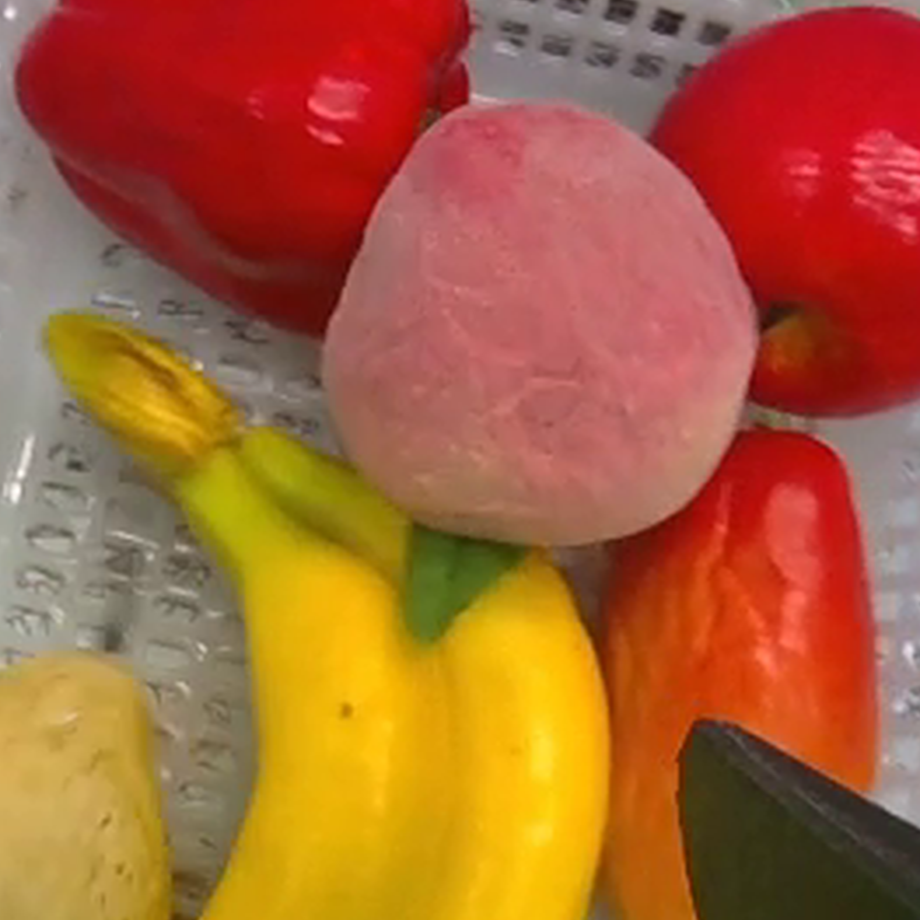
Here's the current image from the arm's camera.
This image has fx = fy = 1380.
- Using the pink-orange peach as the origin, is the red round fruit seen at (855, 148) up or down along the image's vertical axis?
- up
- Where the red pepper seen at (236, 75) currently is, that's where the red round fruit seen at (855, 148) should go; what's the move in the camera's left/right, up/down and forward/back directions?
- 11.1 centimetres to the left, 1.7 centimetres up and 1.2 centimetres forward
- To get the red pepper over to the pink-orange peach, would it have to go right or left in the image?
- right
- Estimate the width of the pink-orange peach: is it above 20 centimetres? Yes or no?
- no
